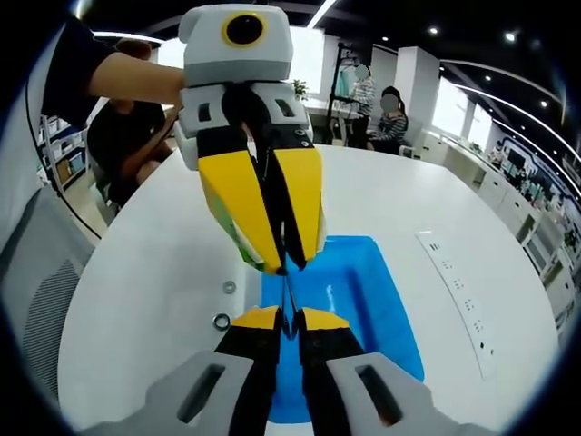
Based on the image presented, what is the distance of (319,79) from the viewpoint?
3.20 m

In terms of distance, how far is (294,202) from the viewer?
0.224ft

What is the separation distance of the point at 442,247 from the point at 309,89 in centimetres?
418.1

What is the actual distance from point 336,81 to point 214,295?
1809 millimetres

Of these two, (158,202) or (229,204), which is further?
(158,202)

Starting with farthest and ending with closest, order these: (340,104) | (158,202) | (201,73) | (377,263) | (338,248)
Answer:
(340,104) → (158,202) → (338,248) → (377,263) → (201,73)

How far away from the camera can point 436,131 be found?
324.5cm

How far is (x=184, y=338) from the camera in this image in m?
0.14

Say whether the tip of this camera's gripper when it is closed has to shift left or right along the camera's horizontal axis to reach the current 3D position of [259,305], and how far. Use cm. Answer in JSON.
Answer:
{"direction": "left", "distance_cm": 3.8}

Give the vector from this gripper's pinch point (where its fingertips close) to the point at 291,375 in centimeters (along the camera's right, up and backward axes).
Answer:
(-0.4, -7.3, -0.3)

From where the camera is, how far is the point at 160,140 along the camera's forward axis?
64.2 centimetres

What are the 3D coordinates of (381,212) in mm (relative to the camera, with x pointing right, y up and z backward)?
(170, 18, -334)

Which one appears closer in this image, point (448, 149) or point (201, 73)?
point (201, 73)

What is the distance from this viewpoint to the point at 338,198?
1.170ft

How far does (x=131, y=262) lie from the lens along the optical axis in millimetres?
196

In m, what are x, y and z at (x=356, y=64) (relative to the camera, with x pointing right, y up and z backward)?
(0.560, 1.355, -1.172)

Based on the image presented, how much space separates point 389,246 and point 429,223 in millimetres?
148

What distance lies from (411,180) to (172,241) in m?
0.60

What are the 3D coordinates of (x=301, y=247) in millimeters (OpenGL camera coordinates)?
(3, -9, -63)

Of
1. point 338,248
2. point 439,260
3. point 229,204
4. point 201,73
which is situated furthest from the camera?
point 439,260

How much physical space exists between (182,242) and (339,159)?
46.1 cm

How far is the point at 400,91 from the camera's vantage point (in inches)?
107.40

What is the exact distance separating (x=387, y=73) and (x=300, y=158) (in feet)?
15.52

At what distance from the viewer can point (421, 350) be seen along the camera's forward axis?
0.459ft

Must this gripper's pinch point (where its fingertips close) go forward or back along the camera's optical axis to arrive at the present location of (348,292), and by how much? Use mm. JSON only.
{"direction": "forward", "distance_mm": 76}

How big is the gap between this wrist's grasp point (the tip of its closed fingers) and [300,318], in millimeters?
34

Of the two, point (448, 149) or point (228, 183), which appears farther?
point (448, 149)
